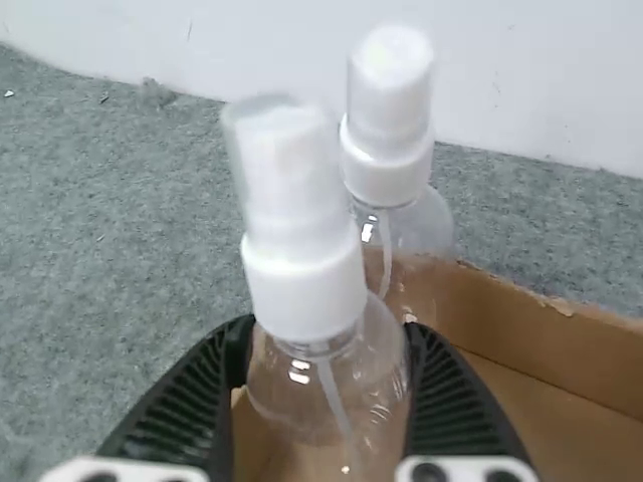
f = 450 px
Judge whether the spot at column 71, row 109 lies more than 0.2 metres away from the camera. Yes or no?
Yes.
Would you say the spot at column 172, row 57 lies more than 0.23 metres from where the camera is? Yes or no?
Yes.
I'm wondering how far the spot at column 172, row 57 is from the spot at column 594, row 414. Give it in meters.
0.385 metres.
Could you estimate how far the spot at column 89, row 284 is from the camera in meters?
0.244 metres.
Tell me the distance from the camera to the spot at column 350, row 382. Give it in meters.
0.120 metres.
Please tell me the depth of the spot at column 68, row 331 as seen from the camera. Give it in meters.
0.223 metres.
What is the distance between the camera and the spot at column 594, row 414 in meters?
0.179 metres.
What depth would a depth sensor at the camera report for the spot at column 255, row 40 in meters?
0.335 metres.
